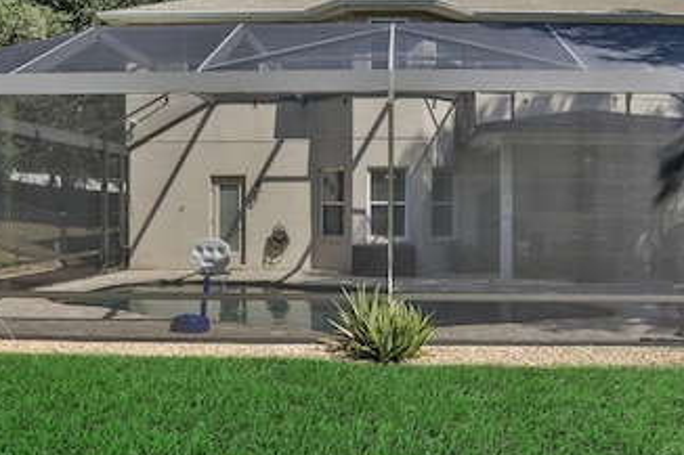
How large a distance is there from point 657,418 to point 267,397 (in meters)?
3.02

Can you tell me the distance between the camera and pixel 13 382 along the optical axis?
6542 millimetres

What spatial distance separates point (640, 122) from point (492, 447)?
5.69 m

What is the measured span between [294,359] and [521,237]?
3.52 m

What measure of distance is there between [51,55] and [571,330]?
731 centimetres

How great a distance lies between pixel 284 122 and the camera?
1513cm

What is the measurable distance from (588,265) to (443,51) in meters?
3.24

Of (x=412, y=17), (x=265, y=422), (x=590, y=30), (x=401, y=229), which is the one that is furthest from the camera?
(x=412, y=17)

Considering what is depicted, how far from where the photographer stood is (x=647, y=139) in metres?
8.99

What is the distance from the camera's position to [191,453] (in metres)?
4.74

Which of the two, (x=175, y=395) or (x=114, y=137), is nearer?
(x=175, y=395)

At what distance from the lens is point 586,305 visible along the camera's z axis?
870cm

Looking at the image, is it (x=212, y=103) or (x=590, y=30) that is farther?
(x=212, y=103)

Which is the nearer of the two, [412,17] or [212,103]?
[212,103]

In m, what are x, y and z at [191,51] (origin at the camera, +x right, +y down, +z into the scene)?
(-1.96, -2.33, 9.90)

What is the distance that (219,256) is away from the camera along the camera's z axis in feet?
34.0

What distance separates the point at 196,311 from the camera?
1050 centimetres

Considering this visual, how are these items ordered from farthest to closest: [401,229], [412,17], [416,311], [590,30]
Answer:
[412,17]
[401,229]
[590,30]
[416,311]

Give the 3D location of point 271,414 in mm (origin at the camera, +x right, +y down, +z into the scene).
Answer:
(-512, 1388, 5558)

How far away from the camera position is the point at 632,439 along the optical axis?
196 inches

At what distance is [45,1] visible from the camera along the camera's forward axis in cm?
2664

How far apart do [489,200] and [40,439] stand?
6.24m

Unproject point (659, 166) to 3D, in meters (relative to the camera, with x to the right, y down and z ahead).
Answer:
(3.94, -0.75, 8.90)
